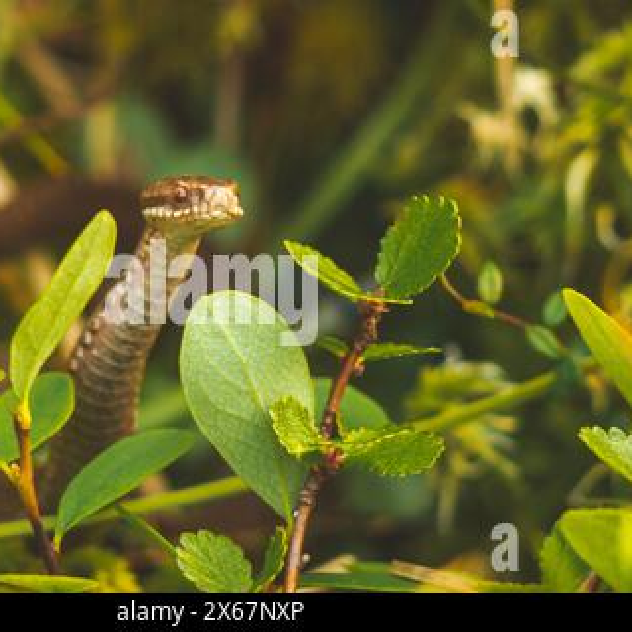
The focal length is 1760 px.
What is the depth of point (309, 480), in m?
0.361
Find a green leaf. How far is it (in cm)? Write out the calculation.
Location: (245, 390)
Opposite edges: (220, 293), (283, 516)
Apparent size = sqrt((283 - 220)**2 + (516 - 293)**2) = 232 px
True size ~ 4.8 cm
Depth = focal length * true size / apparent size = 1760 * 4.8 / 232 = 36.4 cm
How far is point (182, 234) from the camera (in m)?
0.426
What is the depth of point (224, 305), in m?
0.361
